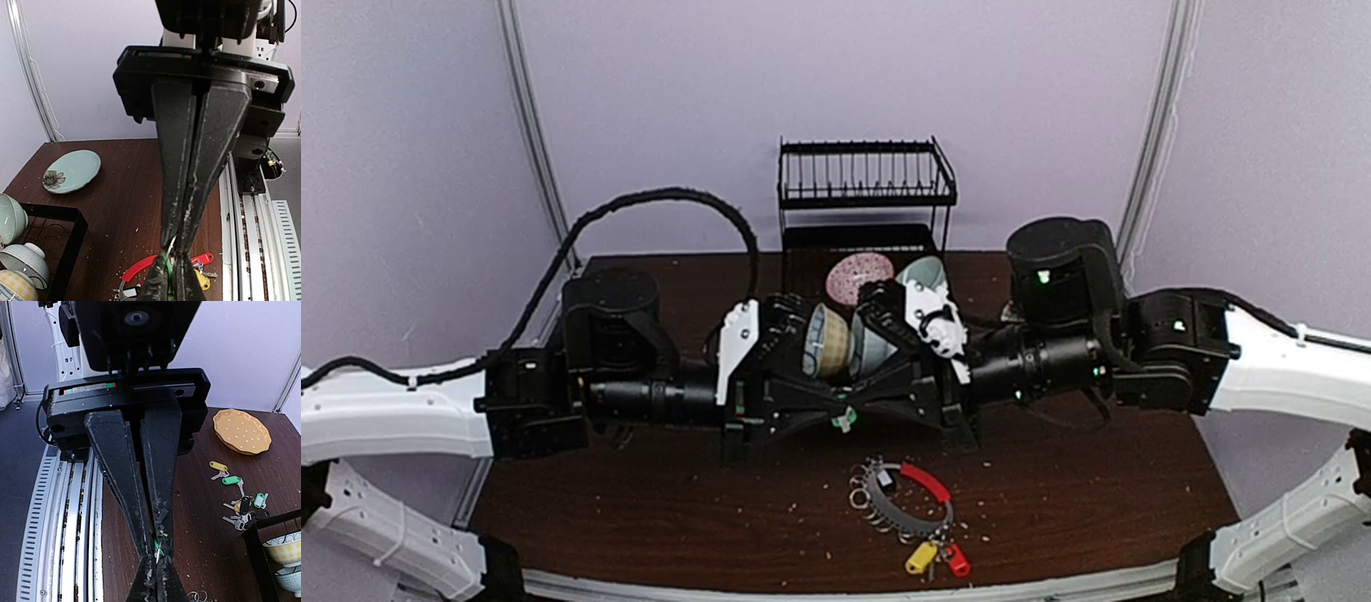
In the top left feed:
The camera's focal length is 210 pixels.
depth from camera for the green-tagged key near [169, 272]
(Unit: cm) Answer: That's 7 centimetres.
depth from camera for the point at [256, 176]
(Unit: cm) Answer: That's 49 centimetres.
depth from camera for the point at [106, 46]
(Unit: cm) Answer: That's 63 centimetres.
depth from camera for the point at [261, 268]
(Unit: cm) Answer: That's 31 centimetres.
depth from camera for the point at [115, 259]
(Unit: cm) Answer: That's 38 centimetres.
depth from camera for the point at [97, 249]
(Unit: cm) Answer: That's 41 centimetres.
